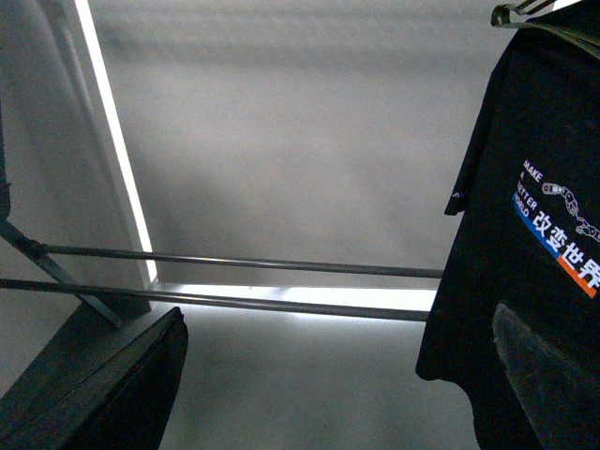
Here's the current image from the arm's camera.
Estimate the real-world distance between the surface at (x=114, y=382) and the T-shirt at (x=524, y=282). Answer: Approx. 0.659 m.
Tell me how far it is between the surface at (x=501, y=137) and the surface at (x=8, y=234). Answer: Approx. 1.335 m.
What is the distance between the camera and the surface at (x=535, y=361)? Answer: Approx. 0.083 m.
